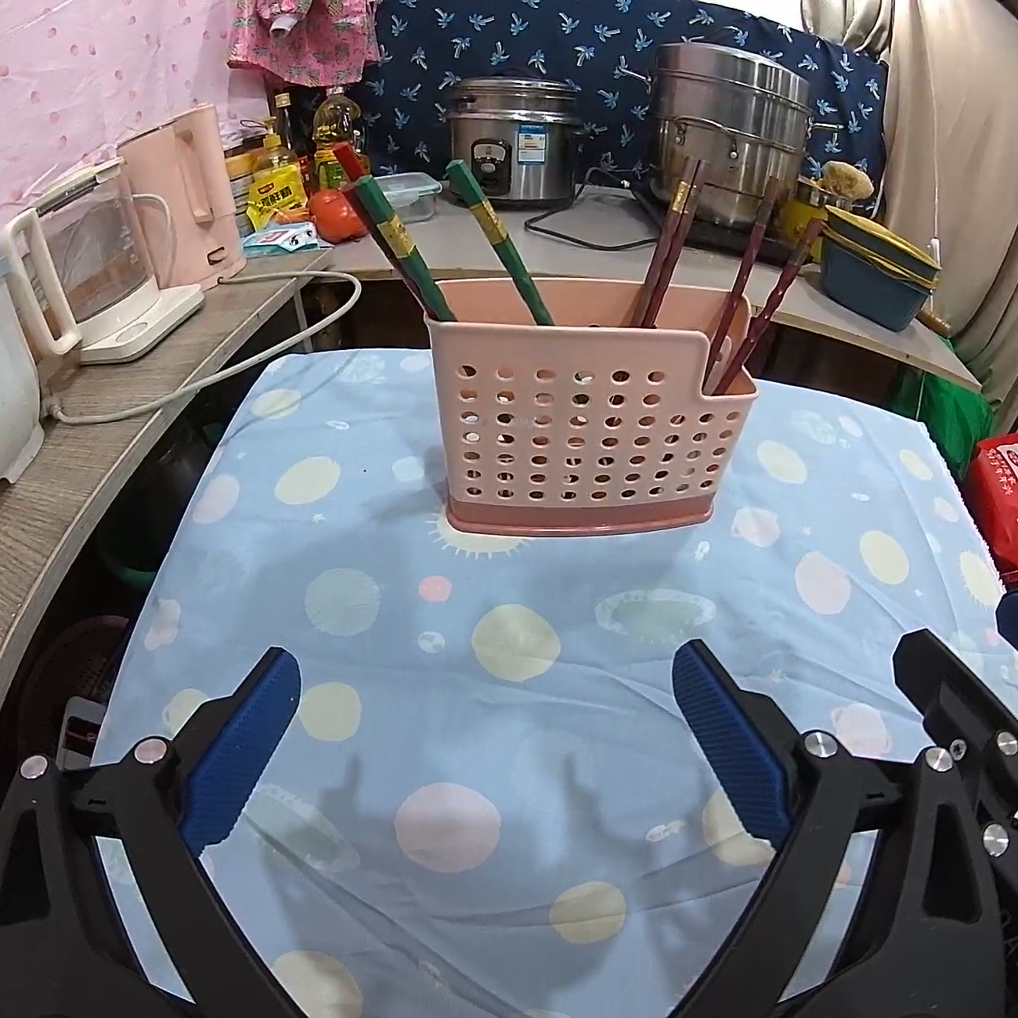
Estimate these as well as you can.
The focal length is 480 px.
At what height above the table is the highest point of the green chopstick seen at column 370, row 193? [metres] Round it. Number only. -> 0.21
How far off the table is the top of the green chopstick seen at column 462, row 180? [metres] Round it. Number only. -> 0.22
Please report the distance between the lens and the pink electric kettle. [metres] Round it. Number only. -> 0.36
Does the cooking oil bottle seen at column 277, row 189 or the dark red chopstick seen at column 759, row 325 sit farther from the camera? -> cooking oil bottle
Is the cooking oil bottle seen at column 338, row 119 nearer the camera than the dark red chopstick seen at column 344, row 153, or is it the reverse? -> dark red chopstick
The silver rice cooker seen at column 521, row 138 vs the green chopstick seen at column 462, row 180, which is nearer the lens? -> green chopstick
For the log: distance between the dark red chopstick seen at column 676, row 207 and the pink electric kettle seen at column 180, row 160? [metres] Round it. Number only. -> 0.53
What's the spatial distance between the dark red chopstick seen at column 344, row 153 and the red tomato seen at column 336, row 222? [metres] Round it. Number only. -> 0.59
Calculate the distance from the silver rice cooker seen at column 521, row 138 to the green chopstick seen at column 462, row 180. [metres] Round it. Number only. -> 0.69
